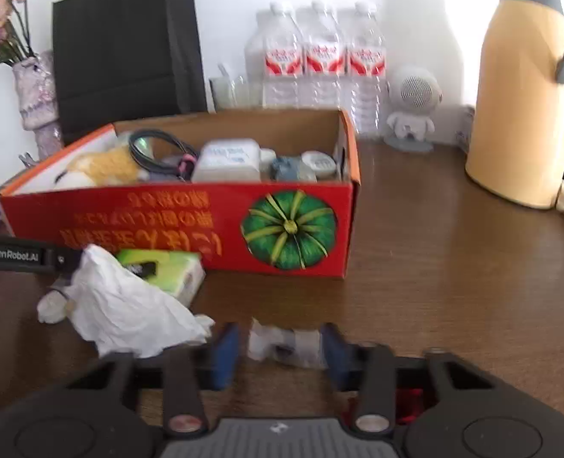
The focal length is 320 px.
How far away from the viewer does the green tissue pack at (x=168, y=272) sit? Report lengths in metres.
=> 0.191 metres
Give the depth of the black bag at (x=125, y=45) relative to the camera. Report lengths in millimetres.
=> 374 millimetres
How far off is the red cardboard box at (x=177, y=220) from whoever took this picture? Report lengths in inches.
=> 7.8 inches
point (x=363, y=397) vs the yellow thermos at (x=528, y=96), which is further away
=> the yellow thermos at (x=528, y=96)
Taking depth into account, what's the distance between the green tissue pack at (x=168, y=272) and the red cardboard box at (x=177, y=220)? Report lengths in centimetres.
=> 3.3 centimetres
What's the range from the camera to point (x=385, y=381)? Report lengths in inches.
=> 2.7 inches
